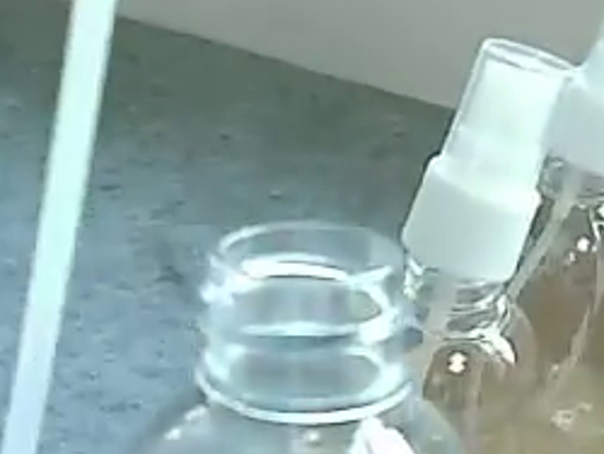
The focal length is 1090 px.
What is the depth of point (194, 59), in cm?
56.5
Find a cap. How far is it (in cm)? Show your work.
Position in the image: (477, 201)
Endpoints: (451, 273), (527, 46)
Span in the image = √((527 - 451)² + (273 - 46)²) = 239 px
Actual span ≈ 4.3 cm
Depth = focal length × actual span / span in the image = 1090 × 4.3 / 239 = 19.6 cm
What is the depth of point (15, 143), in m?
0.482
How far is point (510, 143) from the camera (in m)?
0.193
